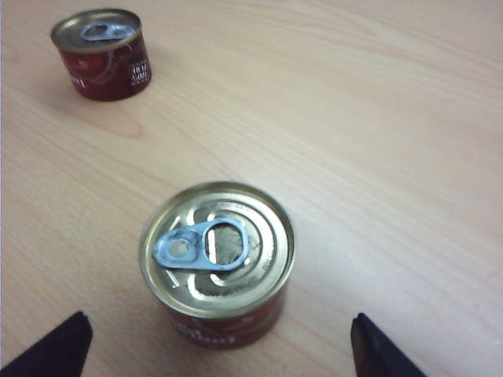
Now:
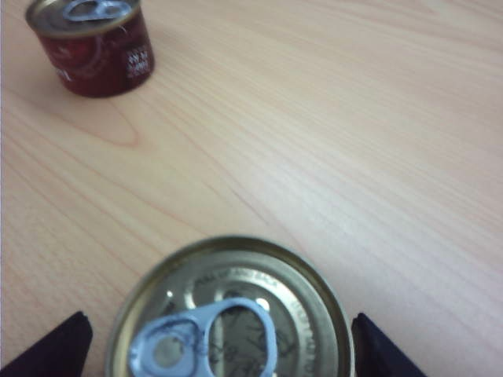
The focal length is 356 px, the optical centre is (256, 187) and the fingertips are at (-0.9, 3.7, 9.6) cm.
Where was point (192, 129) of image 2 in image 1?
[184, 125]
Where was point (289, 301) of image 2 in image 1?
[258, 220]
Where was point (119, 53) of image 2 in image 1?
[125, 66]
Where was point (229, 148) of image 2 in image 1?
[214, 138]
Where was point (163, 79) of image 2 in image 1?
[159, 87]
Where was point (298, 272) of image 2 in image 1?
[264, 204]
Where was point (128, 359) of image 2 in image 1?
[152, 253]
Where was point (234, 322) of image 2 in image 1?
[221, 232]
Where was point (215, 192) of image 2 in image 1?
[205, 169]
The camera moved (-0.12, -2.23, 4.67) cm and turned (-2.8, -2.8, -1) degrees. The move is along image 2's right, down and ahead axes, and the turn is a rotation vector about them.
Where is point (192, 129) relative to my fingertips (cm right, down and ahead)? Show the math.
Match in image 1: (184, 125)
Lens distortion: small
Corrected for the turn = (184, 125) rotated by (2.8, 2.8, 1) degrees = (203, 106)
Parallax in y = 106 − 129 = -23 px
Pixels from centre = 106 − 187 = -81 px
Depth = (focal length × move down − pixels from centre × move ahead) ÷ parallax = (356 × (-2.23) − (-81) × 4.67) ÷ (-23) = (-793.88 − (-378.27)) ÷ (-23) = -415.61 ÷ (-23) = 18.1 cm
Right of the camera = (x − centre x) × depth ÷ focal length = (192 − 256) × 18.1 ÷ 356 = -3.3 cm
Down from the camera = (y − centre y) × depth ÷ focal length = (129 − 187) × 18.1 ÷ 356 = -2.9 cm
From the fingertips = (right, down, depth) − fingertips = (-3.3, -2.9, 18.1) − (-0.9, 3.7, 9.6) = (-2.4, -6.6, 8.5) cm
Between the fingers? no
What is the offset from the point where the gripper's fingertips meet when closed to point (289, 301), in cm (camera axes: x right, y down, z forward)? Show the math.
Match in image 1: (258, 220)
Lens distortion: small
Corrected for the turn = (258, 220) rotated by (2.8, 2.8, 1) degrees = (275, 203)
Parallax in y = 203 − 301 = -98 px
Pixels from centre = 203 − 187 = 16 px
Depth = (focal length × move down − pixels from centre × move ahead) ÷ parallax = (356 × (-2.23) − 16 × 4.67) ÷ (-98) = (-793.88 − 74.72) ÷ (-98) = -868.6 ÷ (-98) = 8.9 cm
Right of the camera = (x − centre x) × depth ÷ focal length = (289 − 256) × 8.9 ÷ 356 = 0.8 cm
Down from the camera = (y − centre y) × depth ÷ focal length = (301 − 187) × 8.9 ÷ 356 = 2.9 cm
From the fingertips = (right, down, depth) − fingertips = (0.8, 2.9, 8.9) − (-0.9, 3.7, 9.6) = (1.7, -0.8, -0.7) cm
Between the fingers? maybe
